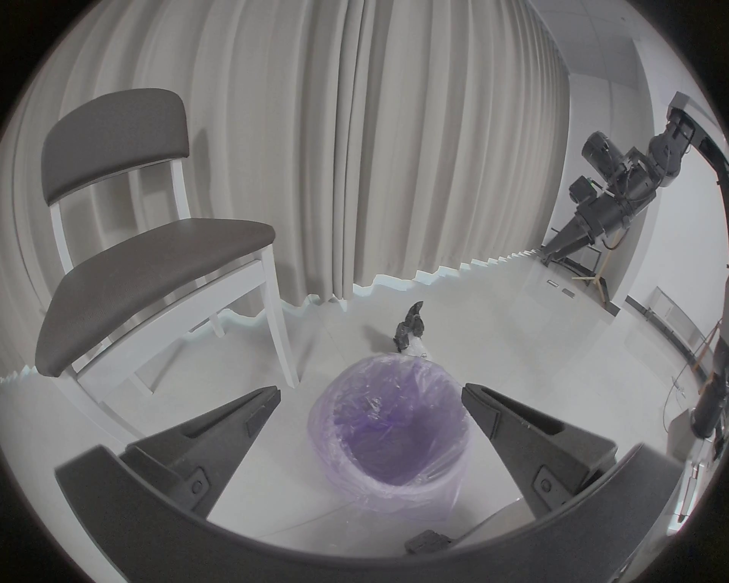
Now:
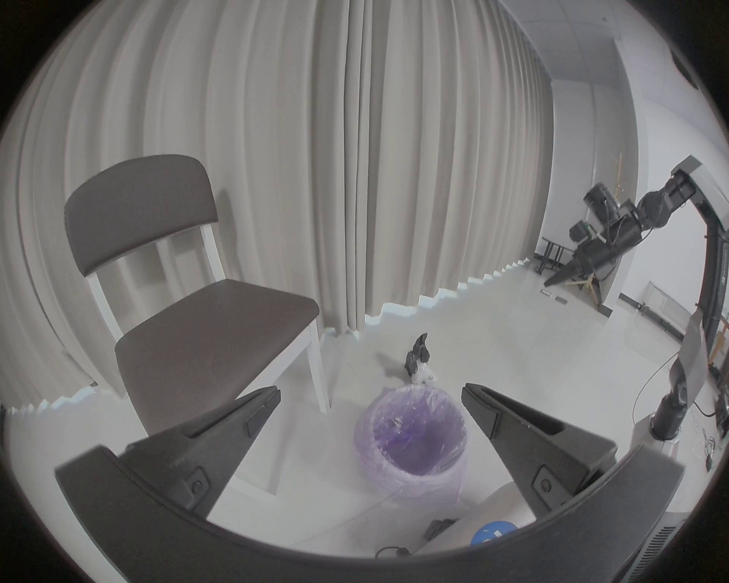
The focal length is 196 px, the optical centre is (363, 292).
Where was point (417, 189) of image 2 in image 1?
[420, 147]
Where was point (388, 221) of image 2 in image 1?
[385, 177]
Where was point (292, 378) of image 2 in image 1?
[259, 343]
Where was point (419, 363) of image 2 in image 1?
[411, 337]
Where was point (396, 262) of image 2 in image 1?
[393, 228]
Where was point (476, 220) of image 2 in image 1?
[484, 195]
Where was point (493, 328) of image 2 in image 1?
[497, 311]
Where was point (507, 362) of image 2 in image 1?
[512, 348]
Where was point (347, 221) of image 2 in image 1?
[336, 167]
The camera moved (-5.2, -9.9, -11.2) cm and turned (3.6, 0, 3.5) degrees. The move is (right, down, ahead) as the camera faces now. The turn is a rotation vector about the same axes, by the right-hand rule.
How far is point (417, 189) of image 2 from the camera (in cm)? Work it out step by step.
Match in image 1: (420, 147)
Lens distortion: too large to triangulate
Depth ≈ 86.1 cm
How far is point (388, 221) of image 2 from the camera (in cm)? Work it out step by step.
Match in image 1: (385, 177)
Lens distortion: too large to triangulate
Depth ≈ 85.7 cm
